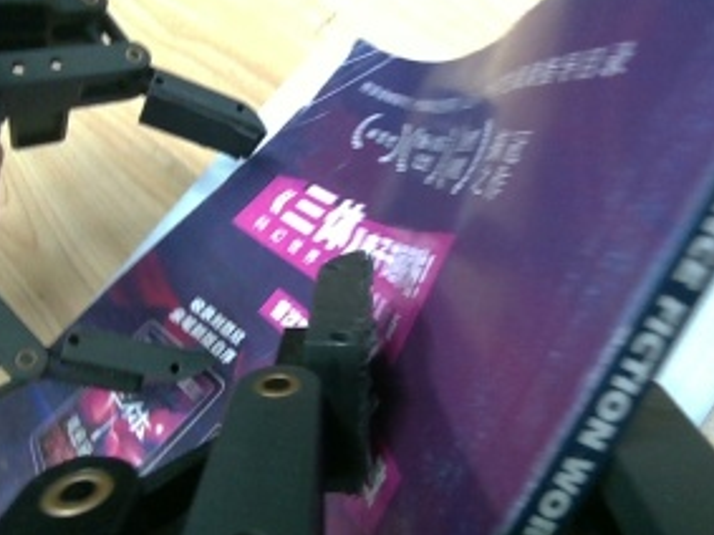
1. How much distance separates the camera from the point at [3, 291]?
25.3 cm
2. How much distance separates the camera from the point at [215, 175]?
21.6 cm
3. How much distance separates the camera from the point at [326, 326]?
8.2 cm
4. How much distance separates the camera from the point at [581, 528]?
6.2 cm
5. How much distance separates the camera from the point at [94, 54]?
17.1 cm
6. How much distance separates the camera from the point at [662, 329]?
6.0 cm
